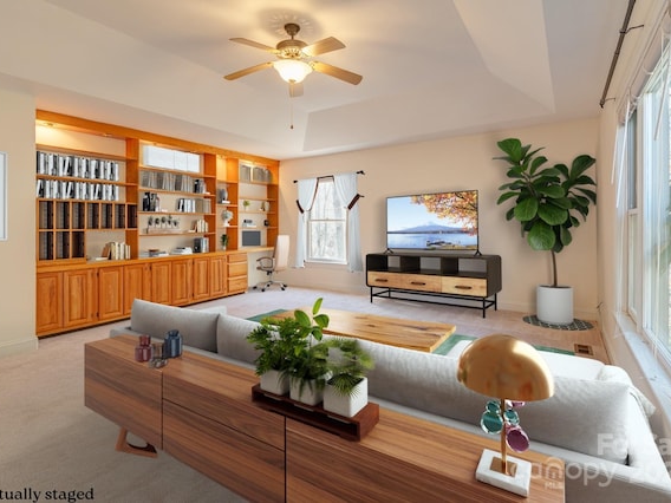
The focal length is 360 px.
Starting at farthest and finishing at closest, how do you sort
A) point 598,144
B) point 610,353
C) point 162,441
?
1. point 598,144
2. point 610,353
3. point 162,441

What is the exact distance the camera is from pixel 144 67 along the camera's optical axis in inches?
154

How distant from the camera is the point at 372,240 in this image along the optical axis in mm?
6462

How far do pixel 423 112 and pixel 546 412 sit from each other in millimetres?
4801

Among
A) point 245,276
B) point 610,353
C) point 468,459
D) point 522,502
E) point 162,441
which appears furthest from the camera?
point 245,276

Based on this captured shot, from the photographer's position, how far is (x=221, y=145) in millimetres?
6071

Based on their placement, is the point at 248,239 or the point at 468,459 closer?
the point at 468,459

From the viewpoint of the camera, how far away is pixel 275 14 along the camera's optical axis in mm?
3160

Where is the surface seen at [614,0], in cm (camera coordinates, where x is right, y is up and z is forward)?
(169, 152, 216)

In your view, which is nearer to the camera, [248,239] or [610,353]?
[610,353]

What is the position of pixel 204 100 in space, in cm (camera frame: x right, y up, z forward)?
(-167, 193, 466)

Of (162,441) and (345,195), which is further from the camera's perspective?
(345,195)

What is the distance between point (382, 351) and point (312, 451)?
0.43 metres

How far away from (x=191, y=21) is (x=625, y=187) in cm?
402

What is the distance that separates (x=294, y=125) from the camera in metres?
6.01

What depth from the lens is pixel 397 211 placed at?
19.6 ft

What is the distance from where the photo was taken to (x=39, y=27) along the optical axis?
3139 millimetres

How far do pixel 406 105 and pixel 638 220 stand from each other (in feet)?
11.3

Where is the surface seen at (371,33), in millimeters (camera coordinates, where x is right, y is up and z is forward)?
(348, 2098, 3480)

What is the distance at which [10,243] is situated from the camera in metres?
3.66

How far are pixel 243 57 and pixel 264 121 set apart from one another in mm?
1586

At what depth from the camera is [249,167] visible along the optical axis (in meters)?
7.05

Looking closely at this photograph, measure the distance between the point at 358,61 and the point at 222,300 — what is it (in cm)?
420
